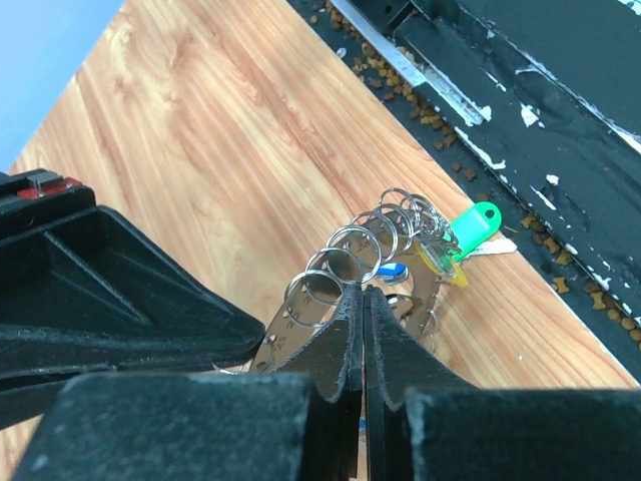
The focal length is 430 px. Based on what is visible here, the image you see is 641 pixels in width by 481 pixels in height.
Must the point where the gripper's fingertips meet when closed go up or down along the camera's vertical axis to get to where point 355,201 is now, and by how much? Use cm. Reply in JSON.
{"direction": "up", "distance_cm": 4.7}

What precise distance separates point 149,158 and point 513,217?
0.37 meters

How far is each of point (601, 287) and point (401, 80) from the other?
0.20 m

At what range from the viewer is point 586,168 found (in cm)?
23.1

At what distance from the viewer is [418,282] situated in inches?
6.92

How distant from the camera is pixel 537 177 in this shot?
246mm

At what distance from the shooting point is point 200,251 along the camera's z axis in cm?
40.1

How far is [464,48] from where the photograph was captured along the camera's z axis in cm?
28.9

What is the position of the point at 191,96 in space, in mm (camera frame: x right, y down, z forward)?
(-127, -143, 449)

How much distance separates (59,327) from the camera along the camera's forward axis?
14.1 cm

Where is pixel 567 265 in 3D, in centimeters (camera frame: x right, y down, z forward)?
(14.8, 1.5, 24.5)

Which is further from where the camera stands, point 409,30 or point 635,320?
point 409,30

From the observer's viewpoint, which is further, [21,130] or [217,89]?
[21,130]

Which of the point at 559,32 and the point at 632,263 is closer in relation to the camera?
the point at 632,263

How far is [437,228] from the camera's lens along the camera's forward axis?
0.18m

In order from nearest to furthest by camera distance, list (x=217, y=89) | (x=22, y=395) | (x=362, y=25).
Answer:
1. (x=22, y=395)
2. (x=362, y=25)
3. (x=217, y=89)

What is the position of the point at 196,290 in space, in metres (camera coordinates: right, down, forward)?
(-0.045, 0.018, 0.164)

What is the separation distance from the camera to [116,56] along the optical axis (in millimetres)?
546

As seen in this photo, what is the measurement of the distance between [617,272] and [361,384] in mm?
207

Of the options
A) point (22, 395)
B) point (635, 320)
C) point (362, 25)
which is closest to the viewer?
point (22, 395)

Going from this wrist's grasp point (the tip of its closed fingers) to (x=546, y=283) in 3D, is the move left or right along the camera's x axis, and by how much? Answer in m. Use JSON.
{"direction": "right", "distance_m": 0.113}

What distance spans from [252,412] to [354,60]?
366mm

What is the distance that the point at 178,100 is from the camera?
0.46m

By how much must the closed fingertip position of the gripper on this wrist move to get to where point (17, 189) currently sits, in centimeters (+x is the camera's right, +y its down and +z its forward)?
(-12.0, -3.6, 1.3)

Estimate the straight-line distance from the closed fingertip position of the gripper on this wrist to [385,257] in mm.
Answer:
23

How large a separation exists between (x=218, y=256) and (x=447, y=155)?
0.688 feet

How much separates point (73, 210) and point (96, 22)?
55.6cm
